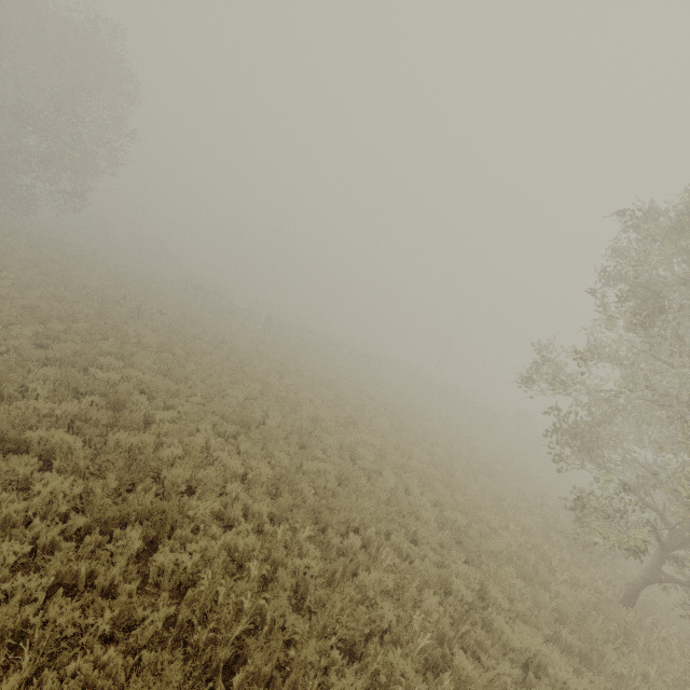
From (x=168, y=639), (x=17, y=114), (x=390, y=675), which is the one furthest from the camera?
(x=17, y=114)

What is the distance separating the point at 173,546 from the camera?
5594mm

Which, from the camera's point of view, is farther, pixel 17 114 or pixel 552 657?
pixel 17 114

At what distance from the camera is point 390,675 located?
4855mm

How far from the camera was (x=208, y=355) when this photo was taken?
1606cm

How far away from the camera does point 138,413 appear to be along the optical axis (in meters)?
8.36

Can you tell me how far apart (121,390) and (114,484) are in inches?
152

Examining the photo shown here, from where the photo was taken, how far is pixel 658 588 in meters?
11.7

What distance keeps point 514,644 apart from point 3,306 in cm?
1741

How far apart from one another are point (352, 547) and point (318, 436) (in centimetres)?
486

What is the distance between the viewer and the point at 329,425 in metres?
12.8

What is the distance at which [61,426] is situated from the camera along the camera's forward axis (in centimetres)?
760

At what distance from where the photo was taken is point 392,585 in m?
6.25

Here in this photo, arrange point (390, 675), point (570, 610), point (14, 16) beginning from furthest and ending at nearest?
1. point (14, 16)
2. point (570, 610)
3. point (390, 675)

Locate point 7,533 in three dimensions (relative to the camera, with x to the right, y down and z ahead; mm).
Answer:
(-4764, 2652, 4863)

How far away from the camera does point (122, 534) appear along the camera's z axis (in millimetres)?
5508

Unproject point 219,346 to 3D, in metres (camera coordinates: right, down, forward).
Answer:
(-6.94, 0.09, 19.06)

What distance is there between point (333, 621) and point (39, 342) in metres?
11.6

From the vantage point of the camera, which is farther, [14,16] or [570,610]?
[14,16]

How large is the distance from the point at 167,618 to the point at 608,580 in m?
11.7

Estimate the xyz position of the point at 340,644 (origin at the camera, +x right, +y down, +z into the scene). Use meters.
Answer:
(-0.07, 4.46, 5.14)
